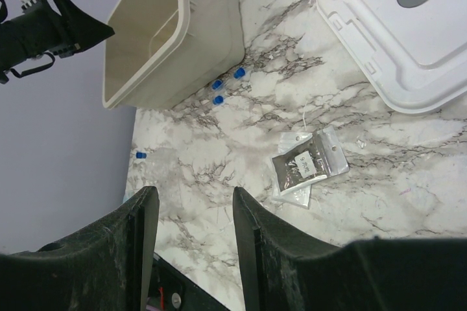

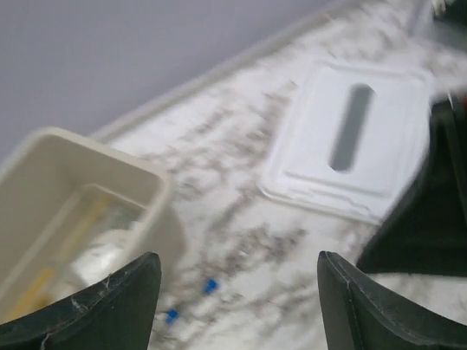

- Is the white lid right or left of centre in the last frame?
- right
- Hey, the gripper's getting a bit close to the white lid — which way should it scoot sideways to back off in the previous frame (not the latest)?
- left
